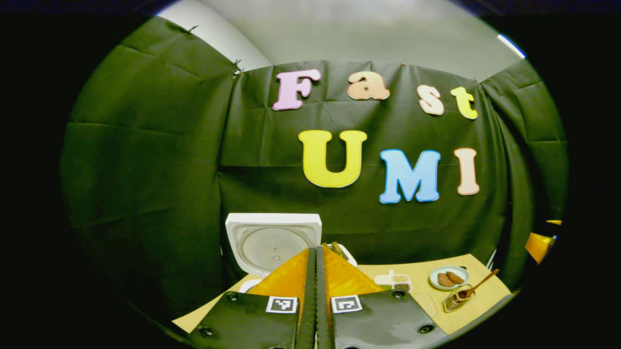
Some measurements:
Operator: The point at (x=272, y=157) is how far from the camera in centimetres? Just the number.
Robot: 95.2
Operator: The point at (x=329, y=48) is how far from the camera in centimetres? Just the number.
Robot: 194.9
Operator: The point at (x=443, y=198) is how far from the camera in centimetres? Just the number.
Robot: 76.9
